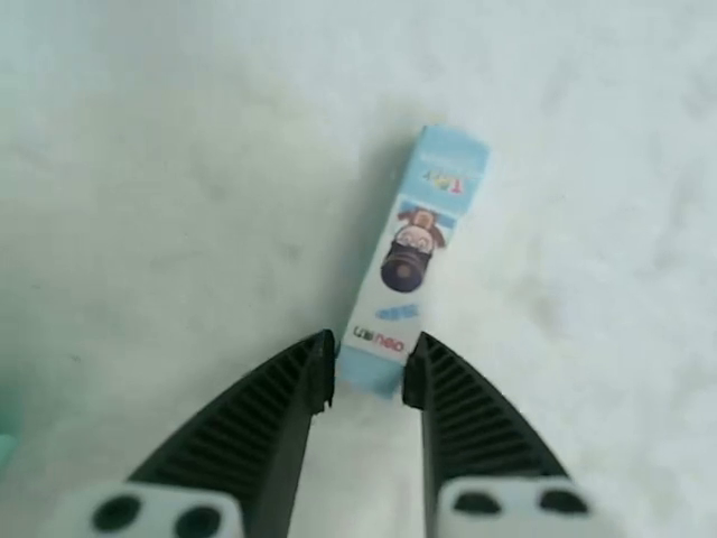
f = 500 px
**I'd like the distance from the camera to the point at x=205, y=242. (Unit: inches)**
around 6 in

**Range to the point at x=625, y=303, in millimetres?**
around 138 mm

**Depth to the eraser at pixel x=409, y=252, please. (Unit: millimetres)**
around 108 mm

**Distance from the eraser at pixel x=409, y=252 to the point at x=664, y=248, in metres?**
around 0.08 m

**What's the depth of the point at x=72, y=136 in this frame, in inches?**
around 5 in

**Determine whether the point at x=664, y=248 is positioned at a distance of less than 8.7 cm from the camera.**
no

